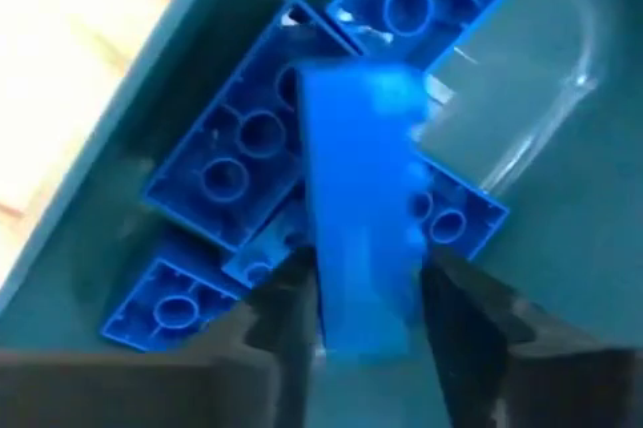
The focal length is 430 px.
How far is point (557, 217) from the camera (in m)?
0.143
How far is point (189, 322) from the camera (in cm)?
13.0
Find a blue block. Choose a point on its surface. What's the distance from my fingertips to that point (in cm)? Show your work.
Where the fingertips would meet: pixel (365, 264), depth ≈ 10.9 cm
Blue block: pixel (225, 180), depth ≈ 11.5 cm
Forward = object depth - fingertip depth = 11.5 - 10.9 = 0.6 cm
Right of the fingertips ≈ -3.7 cm
Down from the fingertips ≈ -2.1 cm
Straight-line distance = √(forward² + right² + down²) = √(0.6² + (-3.7)² + (-2.1)²) = 4.3 cm
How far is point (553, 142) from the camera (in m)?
0.156
